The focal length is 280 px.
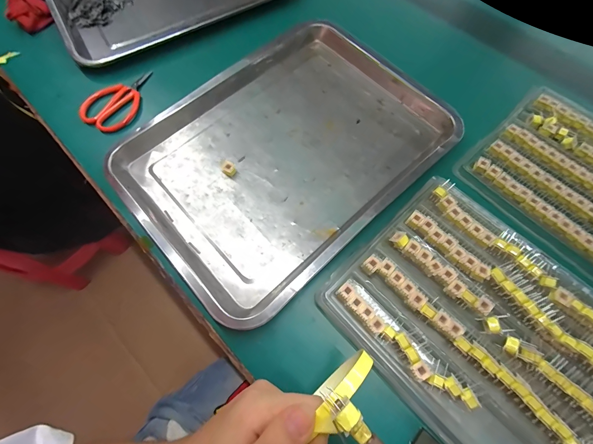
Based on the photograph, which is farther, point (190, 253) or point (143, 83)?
point (143, 83)

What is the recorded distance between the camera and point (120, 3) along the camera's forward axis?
1.511ft

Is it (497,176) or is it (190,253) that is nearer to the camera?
(190,253)

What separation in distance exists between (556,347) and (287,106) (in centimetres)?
40.4

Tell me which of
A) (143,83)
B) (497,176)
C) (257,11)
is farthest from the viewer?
(257,11)

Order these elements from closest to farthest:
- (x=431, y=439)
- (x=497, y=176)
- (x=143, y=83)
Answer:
1. (x=431, y=439)
2. (x=497, y=176)
3. (x=143, y=83)

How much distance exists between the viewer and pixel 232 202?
0.337 metres

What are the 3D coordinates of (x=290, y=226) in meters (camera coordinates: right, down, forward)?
(-0.007, 0.006, 0.324)

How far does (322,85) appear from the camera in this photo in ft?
1.370

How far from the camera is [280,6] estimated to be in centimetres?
46.9

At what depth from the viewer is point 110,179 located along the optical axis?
33.6cm

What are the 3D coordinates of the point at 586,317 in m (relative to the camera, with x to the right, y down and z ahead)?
(0.276, 0.091, 0.265)

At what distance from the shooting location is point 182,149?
14.42 inches

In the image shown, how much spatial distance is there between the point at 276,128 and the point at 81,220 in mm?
850

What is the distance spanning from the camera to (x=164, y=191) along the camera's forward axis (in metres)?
0.341

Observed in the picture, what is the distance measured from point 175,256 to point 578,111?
0.536 metres

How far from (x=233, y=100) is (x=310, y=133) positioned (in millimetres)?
120

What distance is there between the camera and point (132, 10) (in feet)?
1.550

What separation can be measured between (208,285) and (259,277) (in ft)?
0.168

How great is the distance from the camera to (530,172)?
33.6 cm

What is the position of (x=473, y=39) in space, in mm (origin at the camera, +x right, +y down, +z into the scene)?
(400, -412, 628)

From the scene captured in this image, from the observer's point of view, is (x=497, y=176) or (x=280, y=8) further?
(x=280, y=8)

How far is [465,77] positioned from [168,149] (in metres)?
0.707
